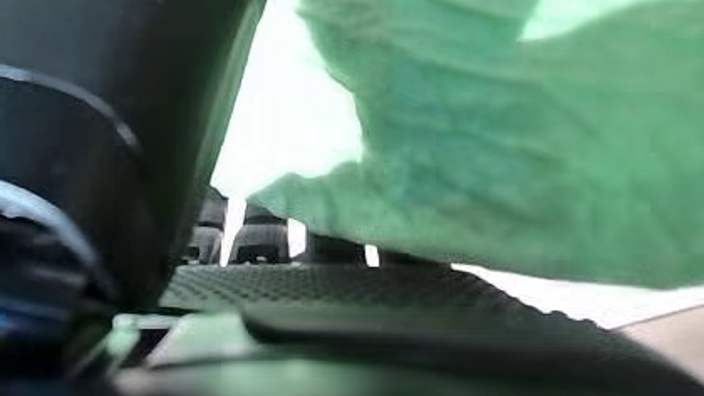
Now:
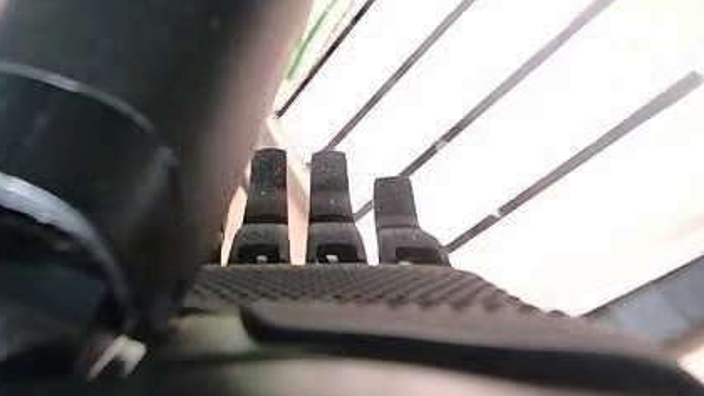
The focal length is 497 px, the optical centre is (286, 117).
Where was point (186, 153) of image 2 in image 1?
on the gripper
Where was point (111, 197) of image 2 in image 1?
on the gripper
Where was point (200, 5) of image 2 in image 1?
on the gripper
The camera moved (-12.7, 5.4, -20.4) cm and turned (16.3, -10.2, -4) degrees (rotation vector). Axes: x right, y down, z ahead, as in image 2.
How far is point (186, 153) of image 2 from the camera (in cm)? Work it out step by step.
Same point in image 1: it moves with the camera, so can't triangulate
Depth ≈ 5.8 cm
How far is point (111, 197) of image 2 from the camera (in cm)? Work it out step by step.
Same point in image 1: it moves with the camera, so can't triangulate
Depth ≈ 5.1 cm
